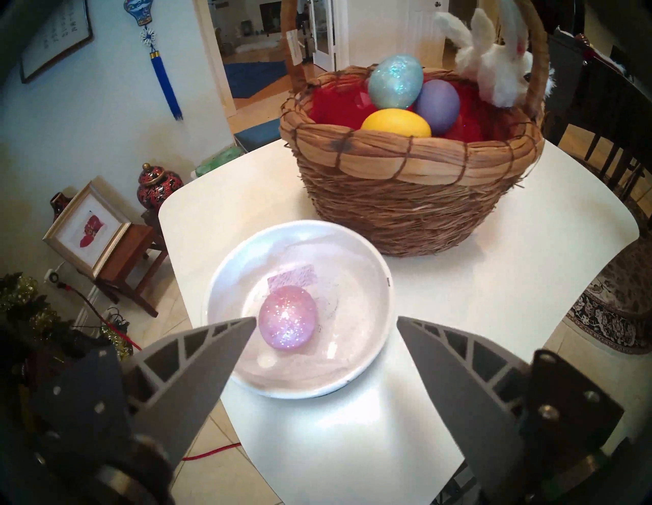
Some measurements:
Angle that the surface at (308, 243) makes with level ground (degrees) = 70
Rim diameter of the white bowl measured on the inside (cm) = 12.8
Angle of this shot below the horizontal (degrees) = 52
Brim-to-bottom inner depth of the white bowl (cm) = 4.0
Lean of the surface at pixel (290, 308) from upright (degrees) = 83
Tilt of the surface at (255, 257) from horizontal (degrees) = 76
